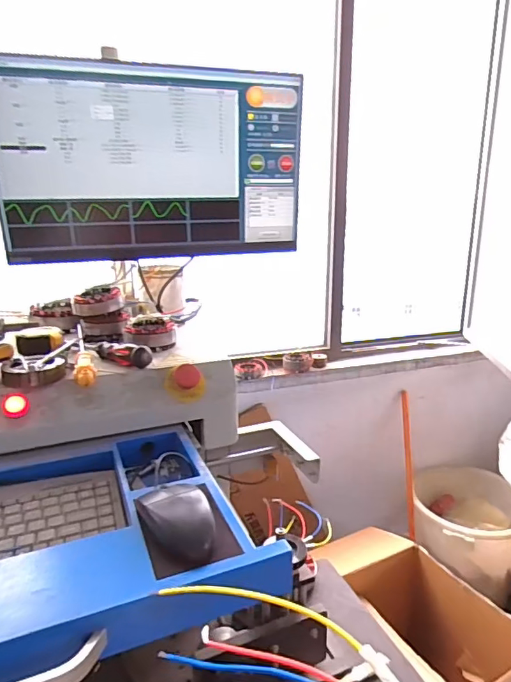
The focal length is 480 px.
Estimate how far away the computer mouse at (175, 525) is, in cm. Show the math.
Edge pixels: (187, 483), (187, 566)
Physical span ~ 8.1 cm
Apparent span = 566 - 483 = 83 px
Depth = focal length * physical span / apparent span = 480 * 8.1 / 83 = 46.8 cm
